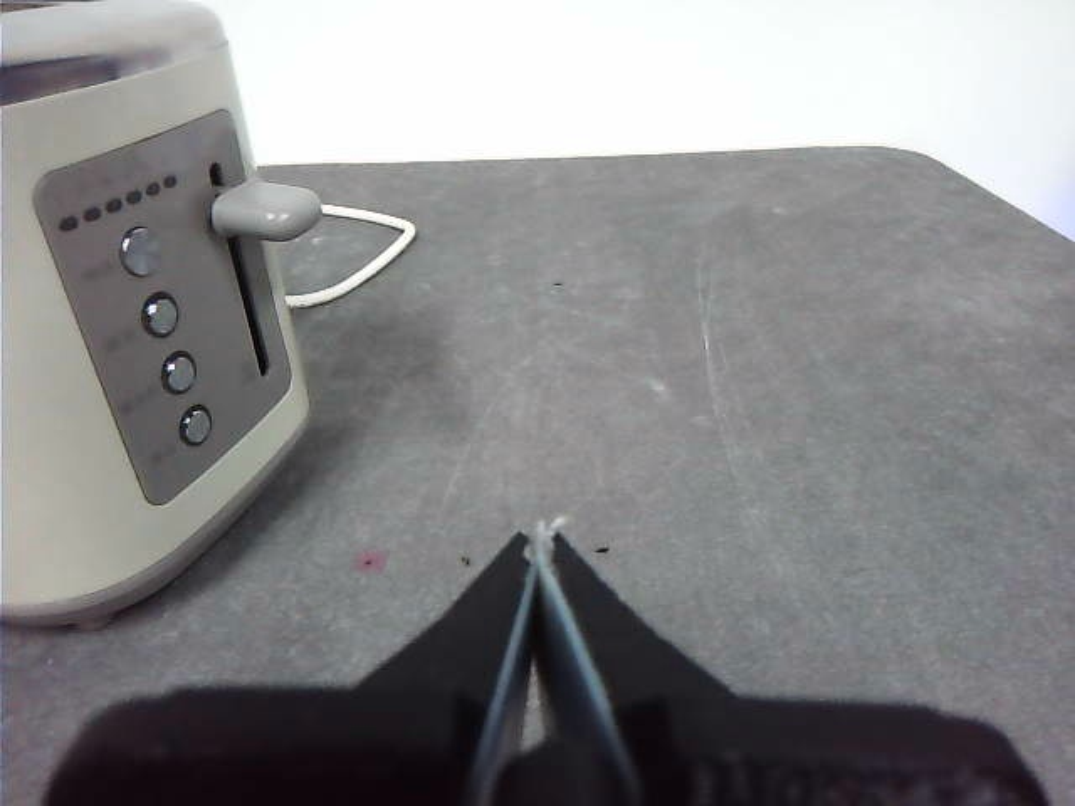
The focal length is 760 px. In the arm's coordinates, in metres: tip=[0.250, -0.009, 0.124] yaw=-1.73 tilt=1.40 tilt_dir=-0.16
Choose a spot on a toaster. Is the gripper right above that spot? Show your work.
Toaster: at (155, 387)
Where the gripper would land: below the image
Gap right in the image ≈ -0.122 m
Gap up in the image ≈ 0.102 m
Image right, in the arm's axes = (cos(yaw), sin(yaw)) = (cos(-1.73), sin(-1.73)) = (-0.159, -0.987)
Image up, in the arm's axes = (-sin(yaw), cos(yaw)) = (0.987, -0.159)
Move = gap right * image right + gap up * image up = -0.122 * (-0.159, -0.987) + 0.102 * (0.987, -0.159) = (0.120, 0.104) m
Target = tip + move = (0.250, -0.009) + (0.120, 0.104) = (0.370, 0.095) m
Distance to move = sqrt(0.120^2 + 0.104^2) = 0.159 m
Lined up (within 0.02 m)? 0.159 >= 0.02, so no
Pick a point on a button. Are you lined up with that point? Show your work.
Button: at (140, 247)
Where the gripper would land: below the image
Gap right in the image ≈ -0.119 m
Gap up in the image ≈ 0.110 m
Image right, in the arm's axes = (cos(yaw), sin(yaw)) = (cos(-1.73), sin(-1.73)) = (-0.159, -0.987)
Image up, in the arm's axes = (-sin(yaw), cos(yaw)) = (0.987, -0.159)
Move = gap right * image right + gap up * image up = -0.119 * (-0.159, -0.987) + 0.110 * (0.987, -0.159) = (0.127, 0.100) m
Target = tip + move = (0.250, -0.009) + (0.127, 0.100) = (0.377, 0.091) m
Distance to move = sqrt(0.127^2 + 0.100^2) = 0.162 m
Lined up (within 0.02 m)? 0.162 >= 0.02, so no
